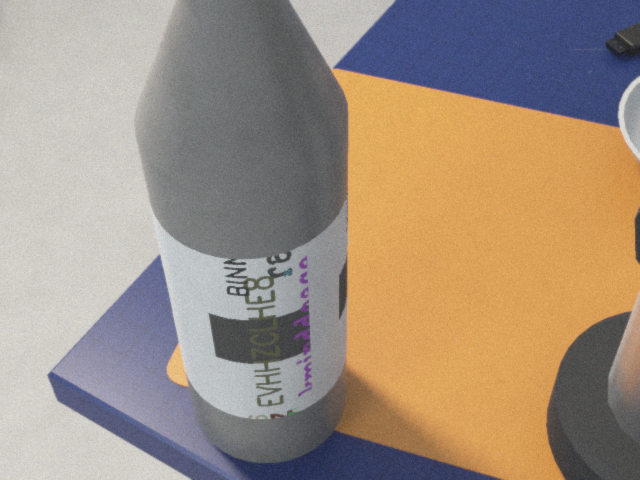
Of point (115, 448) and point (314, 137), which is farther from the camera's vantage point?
point (115, 448)

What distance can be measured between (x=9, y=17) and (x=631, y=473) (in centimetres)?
171.2

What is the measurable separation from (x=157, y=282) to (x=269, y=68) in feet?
0.826

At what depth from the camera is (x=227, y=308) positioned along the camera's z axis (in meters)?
0.383

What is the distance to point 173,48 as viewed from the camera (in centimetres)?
32.1

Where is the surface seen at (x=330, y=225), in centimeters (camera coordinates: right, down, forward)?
(0.4, -0.5, 37.0)

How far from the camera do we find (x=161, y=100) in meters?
0.331

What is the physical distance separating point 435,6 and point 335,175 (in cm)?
38.3

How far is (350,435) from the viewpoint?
0.483 meters

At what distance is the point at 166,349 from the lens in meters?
0.518

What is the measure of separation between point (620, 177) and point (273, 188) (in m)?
0.321

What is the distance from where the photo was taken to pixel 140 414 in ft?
1.617

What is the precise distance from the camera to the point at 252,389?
42.5 cm

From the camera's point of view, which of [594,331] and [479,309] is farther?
[479,309]

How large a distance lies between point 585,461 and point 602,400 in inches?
1.21

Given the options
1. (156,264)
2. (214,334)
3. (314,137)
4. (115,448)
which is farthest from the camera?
(115,448)

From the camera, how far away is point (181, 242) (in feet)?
1.197

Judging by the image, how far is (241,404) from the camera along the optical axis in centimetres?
43.6

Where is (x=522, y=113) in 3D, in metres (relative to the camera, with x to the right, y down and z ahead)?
(0.126, -0.079, 0.629)

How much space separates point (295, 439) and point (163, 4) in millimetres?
1575

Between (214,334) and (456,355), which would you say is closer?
(214,334)

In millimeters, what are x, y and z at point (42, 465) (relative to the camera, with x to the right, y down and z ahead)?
(-353, 287, 1282)

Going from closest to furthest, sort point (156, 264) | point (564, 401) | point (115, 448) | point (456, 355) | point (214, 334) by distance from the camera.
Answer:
1. point (214, 334)
2. point (564, 401)
3. point (456, 355)
4. point (156, 264)
5. point (115, 448)
